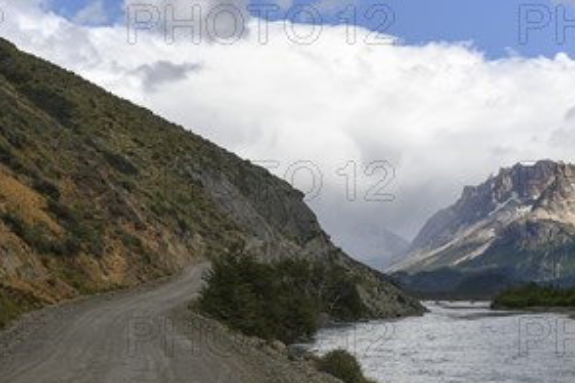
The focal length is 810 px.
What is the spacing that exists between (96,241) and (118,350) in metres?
31.7

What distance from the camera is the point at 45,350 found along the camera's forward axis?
83.1 feet

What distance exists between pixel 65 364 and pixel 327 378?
9.19 metres

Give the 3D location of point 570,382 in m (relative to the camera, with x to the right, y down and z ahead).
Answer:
(15.05, 10.15, 41.90)

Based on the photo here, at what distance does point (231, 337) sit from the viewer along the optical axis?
36.4 metres

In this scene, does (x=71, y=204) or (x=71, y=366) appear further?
(x=71, y=204)

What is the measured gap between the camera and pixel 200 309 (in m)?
43.9

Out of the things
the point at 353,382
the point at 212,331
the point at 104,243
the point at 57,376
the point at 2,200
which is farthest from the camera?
the point at 104,243

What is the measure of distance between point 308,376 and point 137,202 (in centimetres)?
5558

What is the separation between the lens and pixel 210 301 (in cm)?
4428

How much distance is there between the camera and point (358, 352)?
57.7 m

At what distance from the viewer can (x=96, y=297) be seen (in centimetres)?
4651

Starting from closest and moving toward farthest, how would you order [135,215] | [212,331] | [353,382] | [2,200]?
[353,382] < [212,331] < [2,200] < [135,215]

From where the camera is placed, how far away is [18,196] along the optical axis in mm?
50046

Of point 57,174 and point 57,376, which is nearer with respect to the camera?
point 57,376

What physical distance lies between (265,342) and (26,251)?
580 inches

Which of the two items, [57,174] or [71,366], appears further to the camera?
[57,174]

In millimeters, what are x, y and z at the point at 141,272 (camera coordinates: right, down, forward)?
(-11246, 6314, 62582)

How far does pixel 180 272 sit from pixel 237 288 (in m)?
26.0

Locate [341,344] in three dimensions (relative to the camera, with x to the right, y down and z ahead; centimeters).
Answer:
(415, 1185, 6149)

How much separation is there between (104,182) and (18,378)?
52232 millimetres

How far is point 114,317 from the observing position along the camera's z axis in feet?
119

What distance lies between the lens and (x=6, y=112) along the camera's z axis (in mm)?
72496
